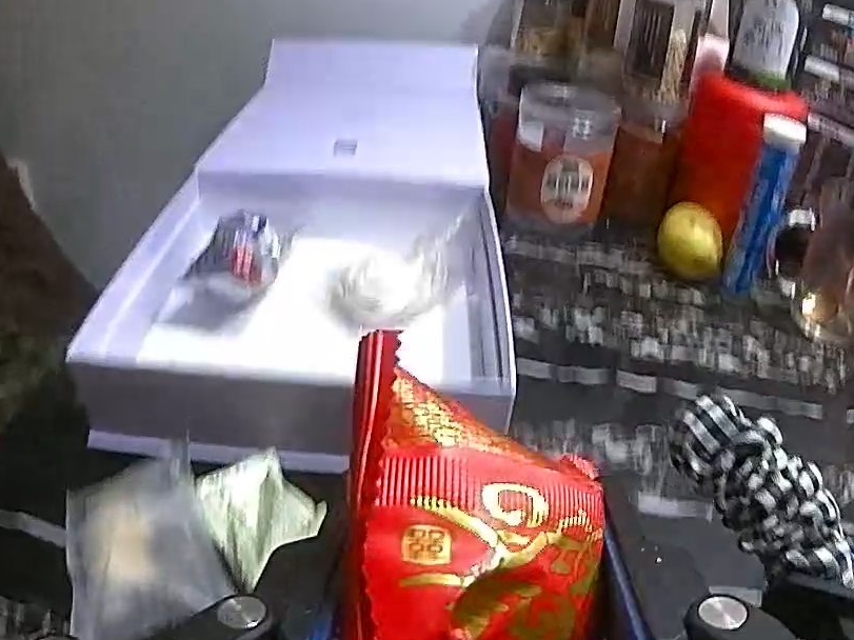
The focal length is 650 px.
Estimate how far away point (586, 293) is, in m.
0.47
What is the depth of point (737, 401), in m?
0.39
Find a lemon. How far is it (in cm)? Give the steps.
Location: (690, 239)
Edges: (690, 202), (690, 280)
Span in the image = 280 - 202 = 78 px
Physical span ≈ 6.2 cm
Depth = focal length · physical span / span in the image = 650 · 6.2 / 78 = 51.7 cm
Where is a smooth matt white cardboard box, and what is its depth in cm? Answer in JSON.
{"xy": [357, 143], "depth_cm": 50.0}
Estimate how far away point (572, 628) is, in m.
0.09
